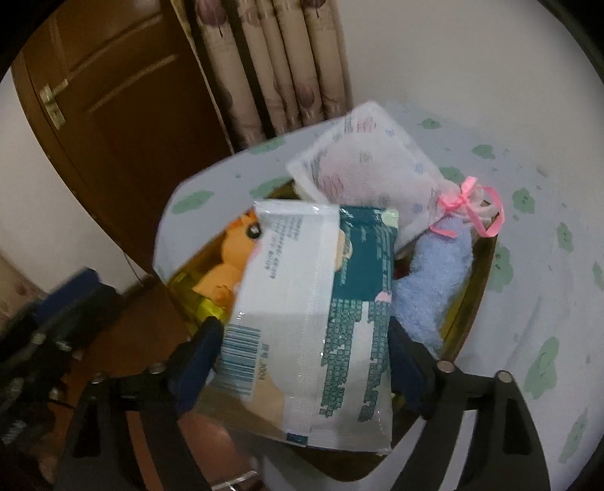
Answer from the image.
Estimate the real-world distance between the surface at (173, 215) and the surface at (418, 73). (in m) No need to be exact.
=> About 0.63 m, straight-line.
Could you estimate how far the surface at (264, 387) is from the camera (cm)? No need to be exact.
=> Roughly 9 cm from the viewpoint.
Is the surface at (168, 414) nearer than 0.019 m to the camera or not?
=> no
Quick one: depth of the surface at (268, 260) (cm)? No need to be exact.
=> Estimated at 13 cm.
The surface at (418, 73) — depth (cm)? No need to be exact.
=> Estimated at 40 cm.
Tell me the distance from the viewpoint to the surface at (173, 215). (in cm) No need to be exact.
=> Maybe 31 cm.
